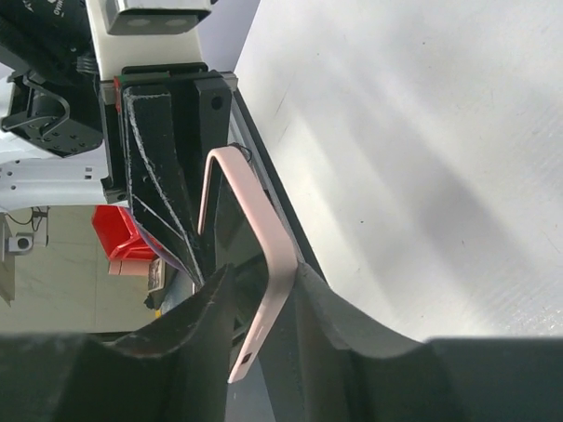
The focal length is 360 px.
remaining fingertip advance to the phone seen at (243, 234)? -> about 1.7 cm
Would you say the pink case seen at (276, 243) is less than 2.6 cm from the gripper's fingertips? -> yes
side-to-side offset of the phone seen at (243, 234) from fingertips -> 0.9 cm left
